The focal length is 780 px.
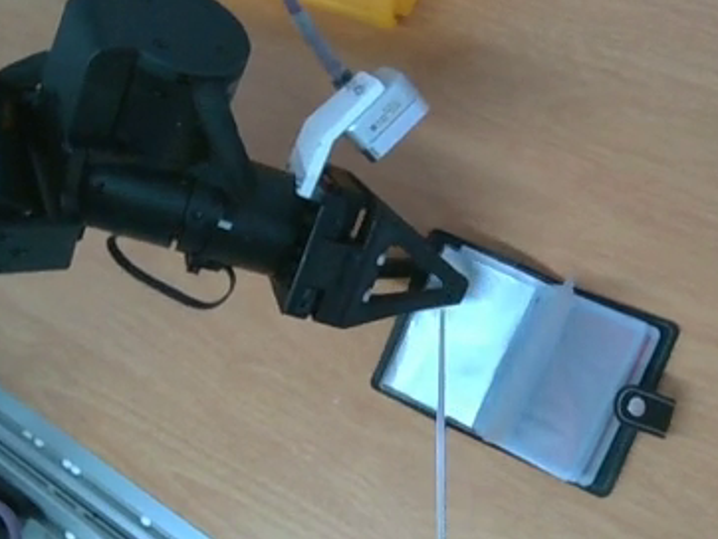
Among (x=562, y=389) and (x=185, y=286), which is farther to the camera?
(x=185, y=286)

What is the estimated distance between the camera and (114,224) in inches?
14.40

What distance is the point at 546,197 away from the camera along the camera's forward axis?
0.47 meters

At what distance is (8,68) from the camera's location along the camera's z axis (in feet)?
1.19

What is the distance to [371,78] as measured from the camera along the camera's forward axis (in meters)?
0.39

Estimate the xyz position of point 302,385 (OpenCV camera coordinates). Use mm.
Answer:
(-35, 74, 496)

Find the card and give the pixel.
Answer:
(441, 448)

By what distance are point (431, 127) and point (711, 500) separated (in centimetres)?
28.6

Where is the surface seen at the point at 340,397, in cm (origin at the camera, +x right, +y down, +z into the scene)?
(-1.1, 8.0, 48.3)

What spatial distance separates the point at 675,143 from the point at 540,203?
0.283ft

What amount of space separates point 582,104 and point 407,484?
25.7 cm

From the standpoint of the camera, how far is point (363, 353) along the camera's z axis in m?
0.49

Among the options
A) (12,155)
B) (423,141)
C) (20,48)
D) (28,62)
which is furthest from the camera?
(20,48)

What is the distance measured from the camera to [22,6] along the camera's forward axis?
71.3 centimetres

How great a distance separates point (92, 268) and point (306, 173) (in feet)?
0.91

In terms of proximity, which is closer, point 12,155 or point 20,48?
point 12,155

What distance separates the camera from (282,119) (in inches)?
22.34

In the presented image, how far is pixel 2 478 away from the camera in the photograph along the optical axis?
0.56 m
